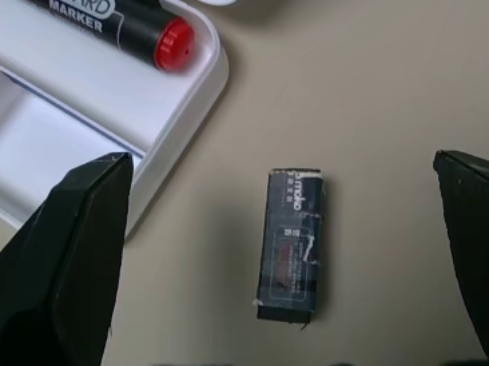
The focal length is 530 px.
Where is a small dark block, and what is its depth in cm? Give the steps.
Position in the image: (290, 246)
Edges: (284, 320), (299, 169)
Size in the image = sqrt((299 - 284)^2 + (320 - 169)^2) = 152 px
Physical size ≈ 4.1 cm
Depth = focal length * physical size / size in the image = 530 * 4.1 / 152 = 14.3 cm
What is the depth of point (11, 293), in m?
0.08
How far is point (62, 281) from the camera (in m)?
0.08
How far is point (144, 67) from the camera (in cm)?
17.4
